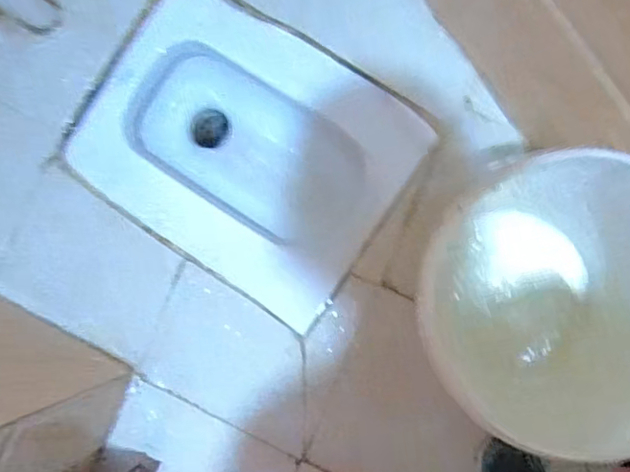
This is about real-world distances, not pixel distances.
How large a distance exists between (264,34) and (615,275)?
624mm

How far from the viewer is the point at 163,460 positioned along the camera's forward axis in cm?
86.5

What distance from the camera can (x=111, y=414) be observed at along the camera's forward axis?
2.914ft

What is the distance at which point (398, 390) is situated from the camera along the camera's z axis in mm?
834

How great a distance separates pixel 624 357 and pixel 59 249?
868 mm

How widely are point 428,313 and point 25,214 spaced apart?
66.9 cm

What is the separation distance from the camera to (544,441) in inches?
30.44

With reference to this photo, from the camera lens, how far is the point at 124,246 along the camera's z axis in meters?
0.895

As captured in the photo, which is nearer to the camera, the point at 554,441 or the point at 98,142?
the point at 554,441

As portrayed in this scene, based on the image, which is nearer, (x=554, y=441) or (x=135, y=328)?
(x=554, y=441)

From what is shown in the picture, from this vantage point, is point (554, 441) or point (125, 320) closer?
point (554, 441)

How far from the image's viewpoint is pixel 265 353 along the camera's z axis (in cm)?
85.2

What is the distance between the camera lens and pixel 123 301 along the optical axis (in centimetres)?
88.7

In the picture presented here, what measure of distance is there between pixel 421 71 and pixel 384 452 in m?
0.583

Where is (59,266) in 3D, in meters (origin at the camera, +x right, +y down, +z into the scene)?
(-0.420, 0.050, 0.903)

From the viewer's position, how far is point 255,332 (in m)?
0.851

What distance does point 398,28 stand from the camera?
2.779ft

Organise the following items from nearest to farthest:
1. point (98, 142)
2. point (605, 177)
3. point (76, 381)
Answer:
1. point (605, 177)
2. point (76, 381)
3. point (98, 142)

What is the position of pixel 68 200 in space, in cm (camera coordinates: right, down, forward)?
(-40.6, -5.8, 91.2)

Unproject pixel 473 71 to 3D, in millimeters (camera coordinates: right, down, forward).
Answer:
(233, -241, 817)

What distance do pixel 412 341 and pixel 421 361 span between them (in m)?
0.033

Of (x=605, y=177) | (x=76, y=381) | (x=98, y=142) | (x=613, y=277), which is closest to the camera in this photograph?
(x=605, y=177)

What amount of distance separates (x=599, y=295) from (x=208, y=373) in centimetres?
58.7
